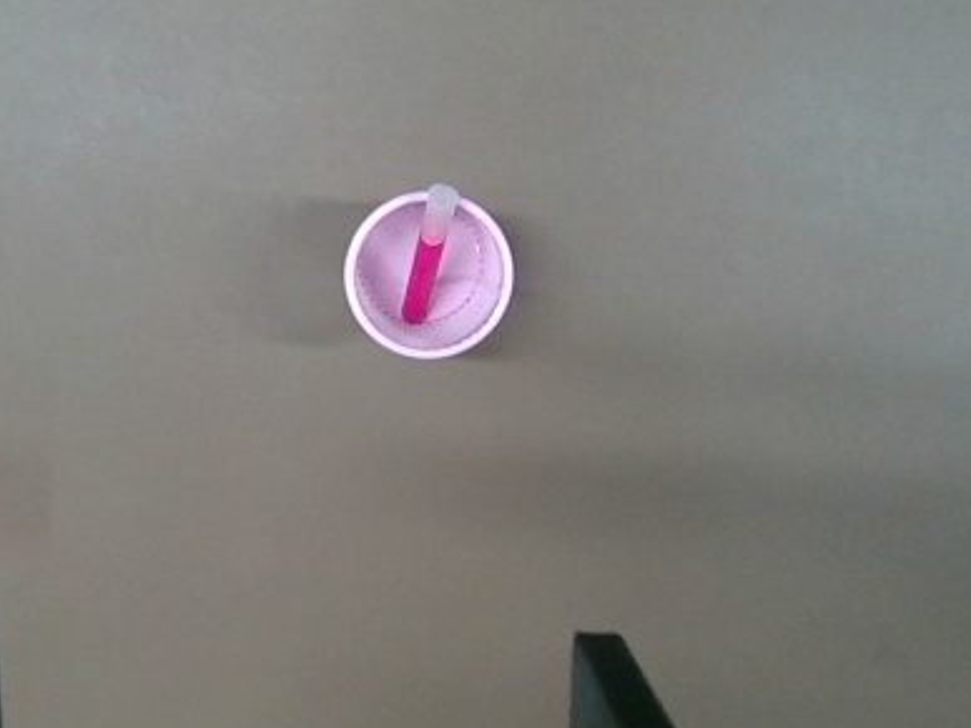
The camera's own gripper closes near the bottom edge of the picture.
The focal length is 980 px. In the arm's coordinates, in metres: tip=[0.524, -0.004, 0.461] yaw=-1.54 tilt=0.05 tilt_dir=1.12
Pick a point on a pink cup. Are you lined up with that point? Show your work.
Pink cup: at (472, 320)
Where the gripper would land: (363, 374)
Gap right in the picture: about 0.066 m
Gap up in the picture: about 0.038 m
Picture right, in the arm's axes = (cos(yaw), sin(yaw)) = (cos(-1.54), sin(-1.54)) = (0.031, -1.000)
Picture up, in the arm's axes = (-sin(yaw), cos(yaw)) = (1.000, 0.031)
Move = gap right * picture right + gap up * picture up = 0.066 * (0.031, -1.000) + 0.038 * (1.000, 0.031) = (0.040, -0.065) m
New position = tip + move = (0.524, -0.004) + (0.040, -0.065) = (0.564, -0.069) m
Distance to move = sqrt(0.040^2 + (-0.065)^2) = 0.076 m
Lined up (within 0.02 m)? 0.076 >= 0.02, so no
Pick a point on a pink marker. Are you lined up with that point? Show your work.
Pink marker: at (417, 269)
Where the gripper would land: (363, 374)
Gap right in the picture: about 0.035 m
Gap up in the picture: about 0.068 m
Picture right, in the arm's axes = (cos(yaw), sin(yaw)) = (cos(-1.54), sin(-1.54)) = (0.031, -1.000)
Picture up, in the arm's axes = (-sin(yaw), cos(yaw)) = (1.000, 0.031)
Move = gap right * picture right + gap up * picture up = 0.035 * (0.031, -1.000) + 0.068 * (1.000, 0.031) = (0.069, -0.033) m
New position = tip + move = (0.524, -0.004) + (0.069, -0.033) = (0.593, -0.037) m
Distance to move = sqrt(0.069^2 + (-0.033)^2) = 0.076 m
Lined up (within 0.02 m)? 0.076 >= 0.02, so no
